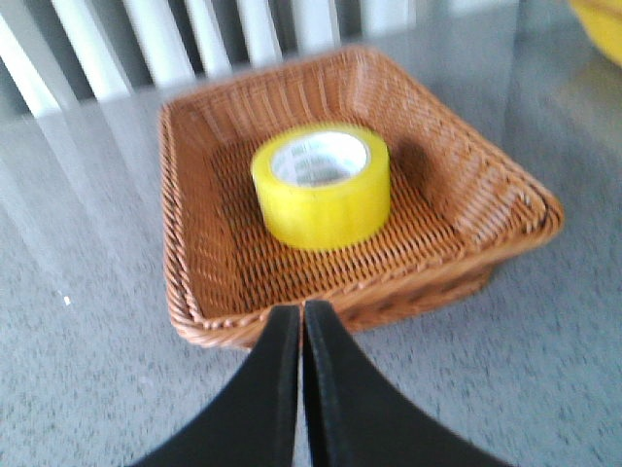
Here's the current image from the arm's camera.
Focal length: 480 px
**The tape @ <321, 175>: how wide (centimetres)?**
10.4 cm

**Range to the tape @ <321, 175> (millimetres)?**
439 mm

